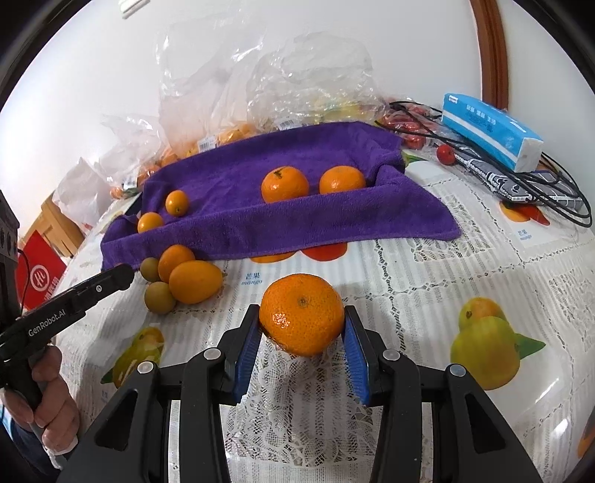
A person stands across from the camera looking straight at it. To that person, is the small red fruit near column 445, row 153 on the right or left side of the large orange near column 302, row 315? Answer: Left.
Looking from the camera, where would a wedge on the small red fruit near column 445, row 153 stop it from drifting sideways into the large orange near column 302, row 315, right or left? Answer: Left.
